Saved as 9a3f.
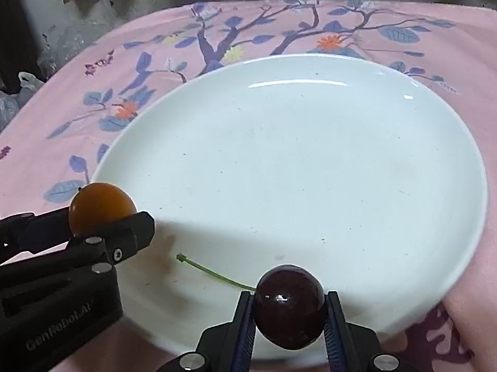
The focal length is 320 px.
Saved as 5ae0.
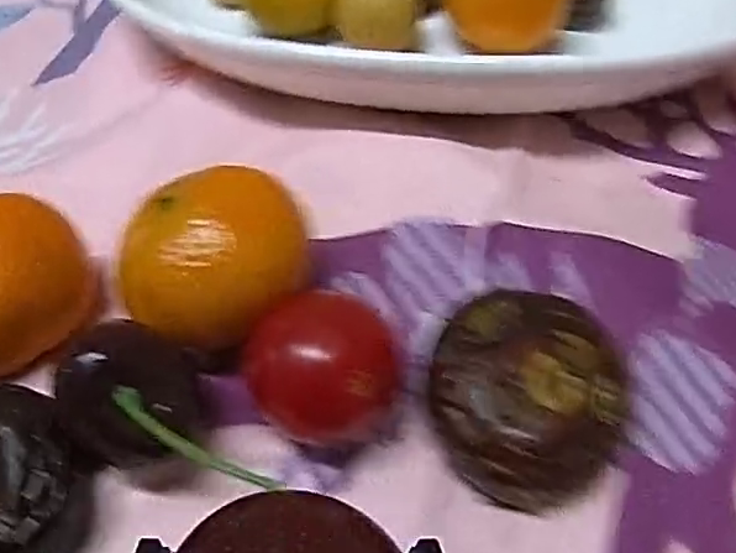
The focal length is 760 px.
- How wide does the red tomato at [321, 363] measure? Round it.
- About 3 centimeters
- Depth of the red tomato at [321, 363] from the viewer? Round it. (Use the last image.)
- About 14 centimeters
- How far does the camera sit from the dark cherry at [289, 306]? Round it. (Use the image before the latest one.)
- About 11 centimeters
